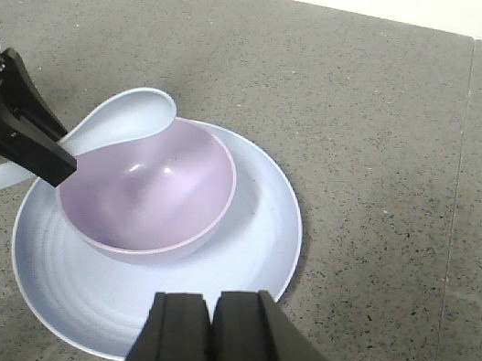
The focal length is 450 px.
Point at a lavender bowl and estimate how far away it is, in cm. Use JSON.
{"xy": [147, 197], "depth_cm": 38.2}
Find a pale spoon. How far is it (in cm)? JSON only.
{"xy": [128, 111], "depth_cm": 30.3}
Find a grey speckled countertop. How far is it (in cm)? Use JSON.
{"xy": [376, 137], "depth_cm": 44.2}
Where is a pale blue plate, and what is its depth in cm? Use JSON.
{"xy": [257, 242], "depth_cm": 36.3}
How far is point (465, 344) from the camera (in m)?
0.324
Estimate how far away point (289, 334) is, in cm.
9.3
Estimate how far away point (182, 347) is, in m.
0.090
